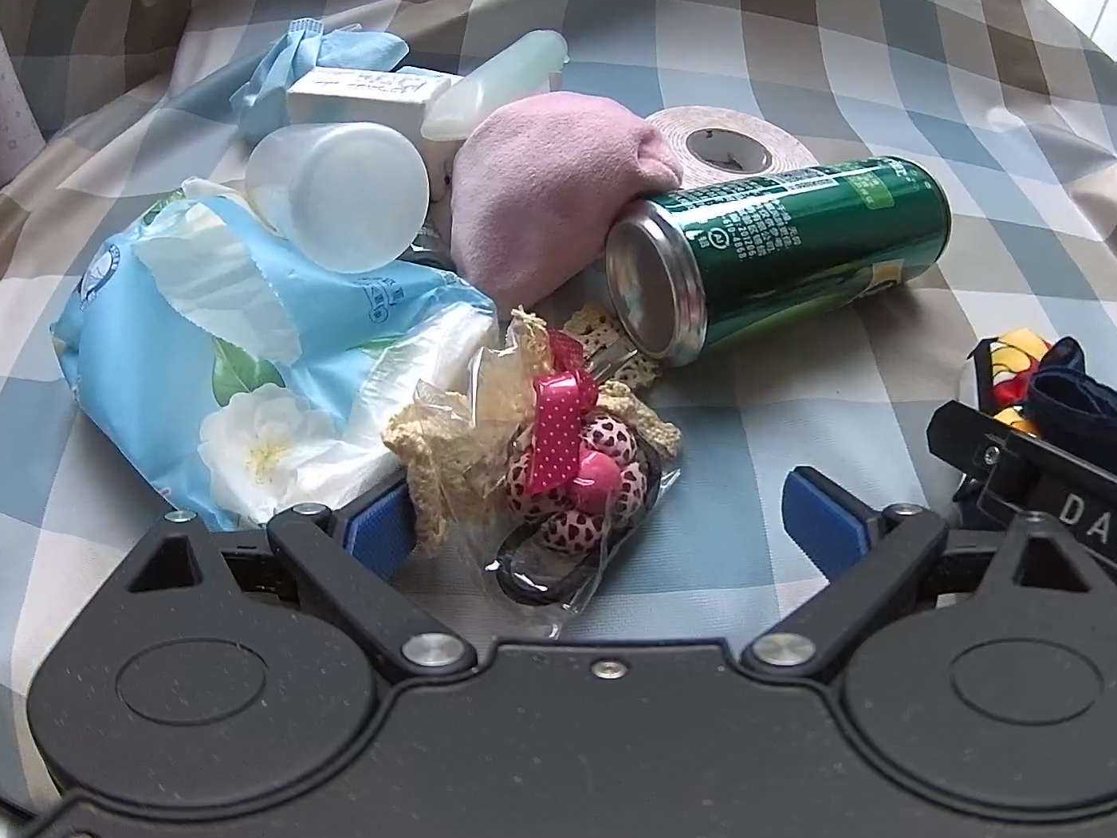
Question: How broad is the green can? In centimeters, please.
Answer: 5 cm, roughly.

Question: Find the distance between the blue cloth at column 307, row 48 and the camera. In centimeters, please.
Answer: It's about 26 cm away.

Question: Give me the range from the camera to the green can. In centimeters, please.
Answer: The depth is 17 cm.

